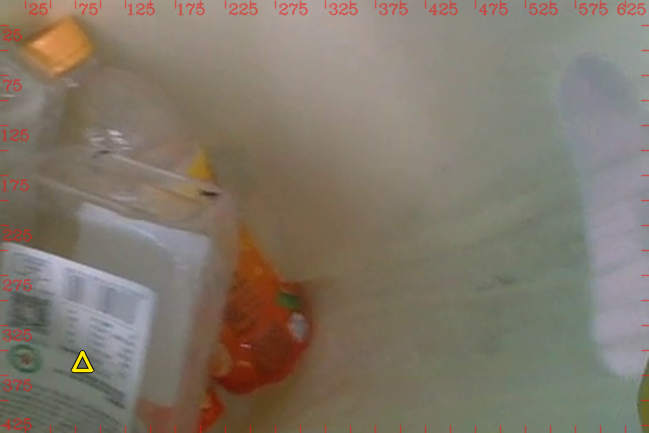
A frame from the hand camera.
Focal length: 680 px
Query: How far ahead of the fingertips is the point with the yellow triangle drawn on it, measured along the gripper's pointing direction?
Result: 0.103 metres ahead.
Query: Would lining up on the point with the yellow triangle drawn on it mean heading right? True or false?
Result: false
